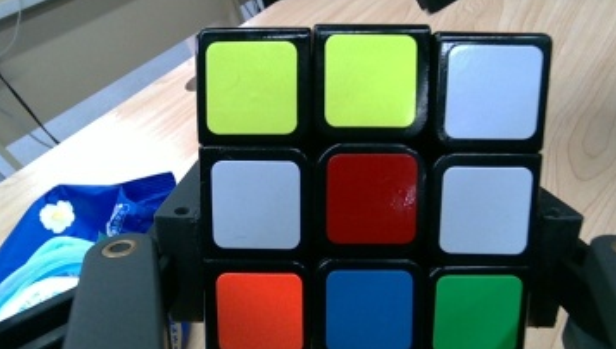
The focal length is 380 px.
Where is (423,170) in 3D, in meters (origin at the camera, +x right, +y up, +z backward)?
(0.021, 0.001, -0.067)

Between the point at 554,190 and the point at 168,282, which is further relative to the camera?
the point at 554,190

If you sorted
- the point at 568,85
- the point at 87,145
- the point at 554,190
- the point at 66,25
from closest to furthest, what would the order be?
the point at 554,190
the point at 568,85
the point at 87,145
the point at 66,25

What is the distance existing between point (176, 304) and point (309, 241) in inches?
1.25

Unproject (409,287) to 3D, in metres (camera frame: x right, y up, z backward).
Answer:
(0.019, -0.021, -0.070)

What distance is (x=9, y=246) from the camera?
0.236 m

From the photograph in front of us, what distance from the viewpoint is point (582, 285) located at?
0.067 meters

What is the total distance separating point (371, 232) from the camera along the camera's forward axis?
0.229ft

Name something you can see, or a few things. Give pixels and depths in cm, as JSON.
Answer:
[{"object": "puzzle cube", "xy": [373, 194], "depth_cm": 6.8}]

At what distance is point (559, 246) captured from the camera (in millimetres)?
73

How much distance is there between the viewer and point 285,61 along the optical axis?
65 mm

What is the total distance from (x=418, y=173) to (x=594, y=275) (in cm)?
3.5

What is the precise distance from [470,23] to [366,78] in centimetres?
38.1

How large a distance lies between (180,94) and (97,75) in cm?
121.1

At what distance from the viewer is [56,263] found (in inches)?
8.63

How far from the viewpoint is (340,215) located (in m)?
0.069

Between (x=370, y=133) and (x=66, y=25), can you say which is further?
(x=66, y=25)

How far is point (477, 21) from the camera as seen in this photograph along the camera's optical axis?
0.380 metres
